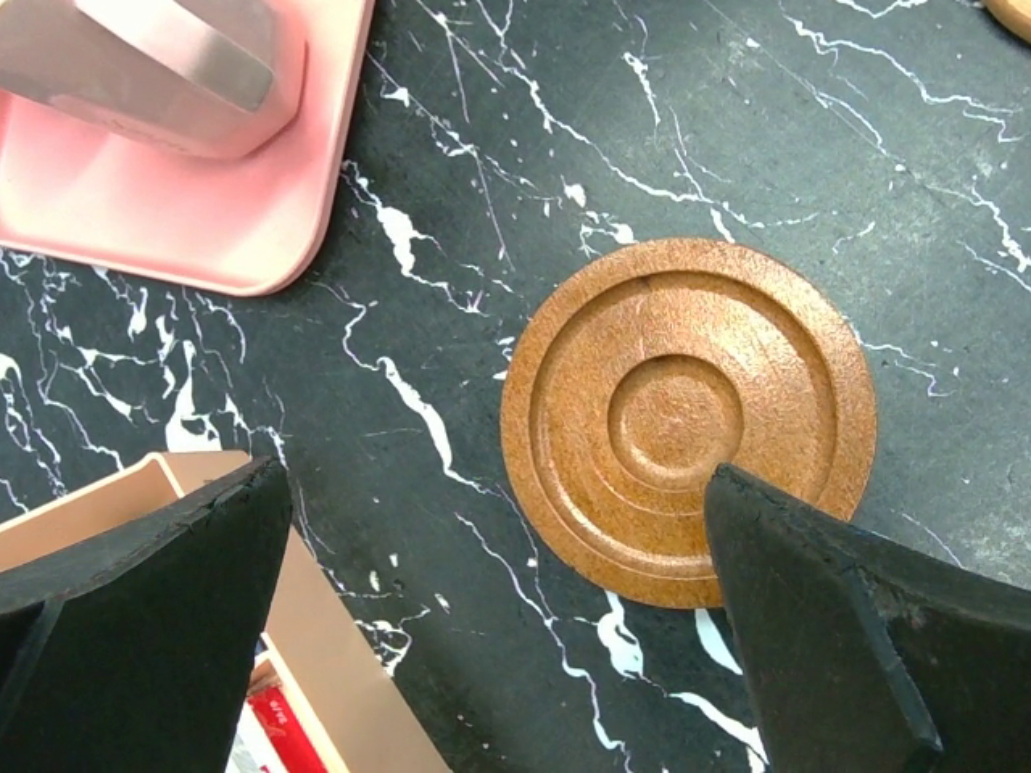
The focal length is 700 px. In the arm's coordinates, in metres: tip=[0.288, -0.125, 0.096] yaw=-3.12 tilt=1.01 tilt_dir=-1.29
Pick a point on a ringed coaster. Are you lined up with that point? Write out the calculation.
Ringed coaster: pixel (687, 369)
Going straight down, the gripper lands at: (587, 467)
Error right in the picture: about 0.031 m
Error up in the picture: about 0.029 m
Picture right, in the arm's axes = (cos(yaw), sin(yaw)) = (cos(-3.12), sin(-3.12)) = (-1.000, -0.022)
Picture up, in the arm's axes = (-sin(yaw), cos(yaw)) = (0.022, -1.000)
Move = error right * picture right + error up * picture up = 0.031 * (-1.000, -0.022) + 0.029 * (0.022, -1.000) = (-0.030, -0.030) m
Goal = tip + move = (0.288, -0.125) + (-0.030, -0.030) = (0.258, -0.155) m
Length of the move = sqrt((-0.030)^2 + (-0.030)^2) = 0.042 m
Lined up (within 0.02 m)? 0.042 >= 0.02, so no
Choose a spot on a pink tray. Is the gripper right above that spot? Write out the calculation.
Pink tray: pixel (84, 197)
Going straight down, the gripper lands at: (587, 467)
Error right in the picture: about -0.242 m
Error up in the picture: about 0.122 m
Picture right, in the arm's axes = (cos(yaw), sin(yaw)) = (cos(-3.12), sin(-3.12)) = (-1.000, -0.022)
Picture up, in the arm's axes = (-sin(yaw), cos(yaw)) = (0.022, -1.000)
Move = error right * picture right + error up * picture up = -0.242 * (-1.000, -0.022) + 0.122 * (0.022, -1.000) = (0.245, -0.117) m
Goal = tip + move = (0.288, -0.125) + (0.245, -0.117) = (0.533, -0.242) m
Length of the move = sqrt(0.245^2 + (-0.117)^2) = 0.272 m
Lined up (within 0.02 m)? 0.272 >= 0.02, so no
